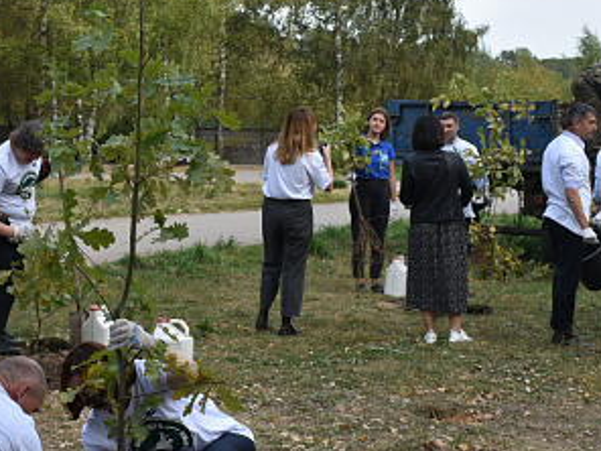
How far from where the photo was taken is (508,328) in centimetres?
1008

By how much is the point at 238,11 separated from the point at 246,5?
0.75 metres

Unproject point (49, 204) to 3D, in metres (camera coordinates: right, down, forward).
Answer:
(-4.62, -0.39, 21.57)

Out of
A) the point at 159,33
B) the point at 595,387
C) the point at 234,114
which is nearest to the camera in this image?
the point at 234,114

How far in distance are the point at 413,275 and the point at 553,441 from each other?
291cm

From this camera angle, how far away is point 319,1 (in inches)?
1665

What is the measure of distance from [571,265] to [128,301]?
5.94 m

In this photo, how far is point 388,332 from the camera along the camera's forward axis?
9.75 metres

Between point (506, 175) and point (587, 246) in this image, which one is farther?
point (506, 175)

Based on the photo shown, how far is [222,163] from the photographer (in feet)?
12.4

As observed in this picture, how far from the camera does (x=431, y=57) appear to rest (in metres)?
44.4

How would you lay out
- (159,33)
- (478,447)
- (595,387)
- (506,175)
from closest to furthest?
(478,447)
(595,387)
(506,175)
(159,33)

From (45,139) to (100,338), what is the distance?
13.2 feet

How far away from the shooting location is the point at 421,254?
9.11 metres

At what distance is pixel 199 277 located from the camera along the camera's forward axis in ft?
43.4

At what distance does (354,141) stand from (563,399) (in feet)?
16.3

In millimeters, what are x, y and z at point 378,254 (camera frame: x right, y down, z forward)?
(817, 308, 12594)

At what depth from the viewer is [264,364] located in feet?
27.1

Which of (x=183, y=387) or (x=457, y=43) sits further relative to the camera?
(x=457, y=43)

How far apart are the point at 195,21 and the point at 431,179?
26.6m

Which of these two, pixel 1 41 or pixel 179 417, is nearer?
pixel 179 417

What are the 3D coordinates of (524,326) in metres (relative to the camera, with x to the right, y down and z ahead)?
(1.89, 0.85, 10.22)

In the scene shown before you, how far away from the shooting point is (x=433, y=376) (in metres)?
7.96
